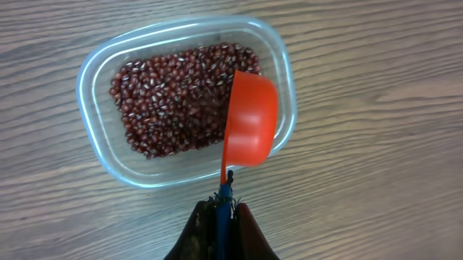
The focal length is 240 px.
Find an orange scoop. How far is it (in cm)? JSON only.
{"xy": [253, 107], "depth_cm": 14.4}
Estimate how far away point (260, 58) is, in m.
0.208
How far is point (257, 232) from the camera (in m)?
0.068
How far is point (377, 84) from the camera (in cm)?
28.4
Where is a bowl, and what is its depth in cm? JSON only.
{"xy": [163, 38], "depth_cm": 16.6}
